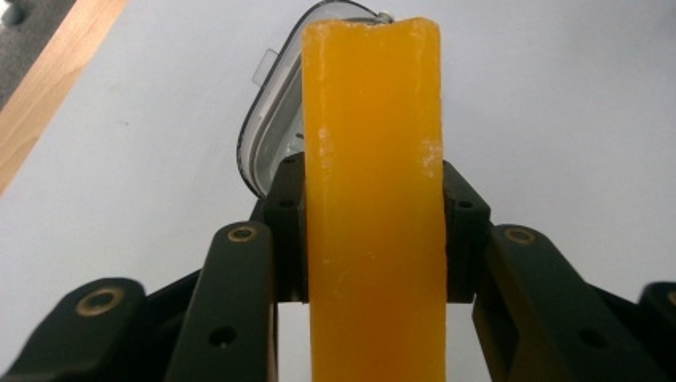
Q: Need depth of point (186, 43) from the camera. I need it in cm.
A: 26 cm
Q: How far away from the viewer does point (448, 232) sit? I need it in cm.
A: 8 cm
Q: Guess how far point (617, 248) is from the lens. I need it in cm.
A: 21 cm
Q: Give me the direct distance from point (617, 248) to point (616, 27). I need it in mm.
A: 152 mm
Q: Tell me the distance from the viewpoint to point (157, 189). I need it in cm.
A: 24 cm
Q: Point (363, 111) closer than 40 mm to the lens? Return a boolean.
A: false
